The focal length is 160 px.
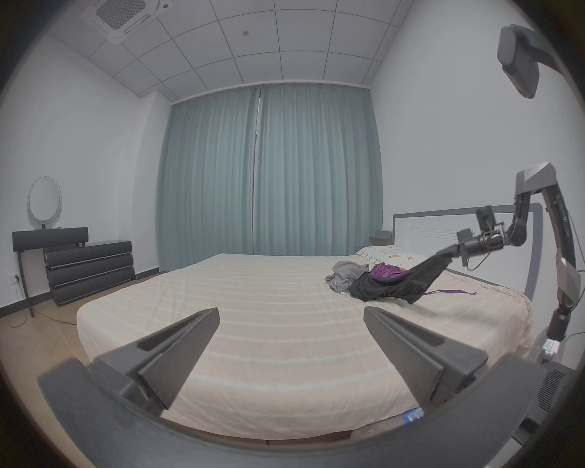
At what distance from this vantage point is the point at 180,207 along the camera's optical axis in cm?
197.5

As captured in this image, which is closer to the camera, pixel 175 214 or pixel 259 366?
pixel 259 366

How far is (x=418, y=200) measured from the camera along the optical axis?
1.213m

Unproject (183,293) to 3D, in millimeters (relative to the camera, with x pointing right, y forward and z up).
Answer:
(-514, 629, -285)

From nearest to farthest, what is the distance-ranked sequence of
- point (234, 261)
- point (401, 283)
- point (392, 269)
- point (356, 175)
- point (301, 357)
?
1. point (301, 357)
2. point (401, 283)
3. point (392, 269)
4. point (234, 261)
5. point (356, 175)

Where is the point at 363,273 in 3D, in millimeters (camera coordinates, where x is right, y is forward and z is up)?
(408, 840, -227)

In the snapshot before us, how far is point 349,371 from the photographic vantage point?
0.276 metres

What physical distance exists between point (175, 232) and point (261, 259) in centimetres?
153.3

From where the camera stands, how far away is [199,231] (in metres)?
1.985

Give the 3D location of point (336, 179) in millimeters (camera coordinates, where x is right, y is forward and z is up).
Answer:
(564, 1895, 683)

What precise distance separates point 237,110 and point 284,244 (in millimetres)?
2052

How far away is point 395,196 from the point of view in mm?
1593

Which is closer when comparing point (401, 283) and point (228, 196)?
point (401, 283)

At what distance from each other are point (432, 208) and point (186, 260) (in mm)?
2942

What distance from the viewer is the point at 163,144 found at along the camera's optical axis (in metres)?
1.913

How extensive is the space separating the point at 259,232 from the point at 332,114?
6.283 feet

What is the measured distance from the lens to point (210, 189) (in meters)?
1.943

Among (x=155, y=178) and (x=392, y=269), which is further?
(x=155, y=178)

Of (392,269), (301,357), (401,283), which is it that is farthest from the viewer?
(392,269)

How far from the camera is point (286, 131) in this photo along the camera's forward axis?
187.4 centimetres

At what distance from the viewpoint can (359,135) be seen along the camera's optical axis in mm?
1850

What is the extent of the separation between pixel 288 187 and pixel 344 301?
1.573 metres

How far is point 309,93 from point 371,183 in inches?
62.82
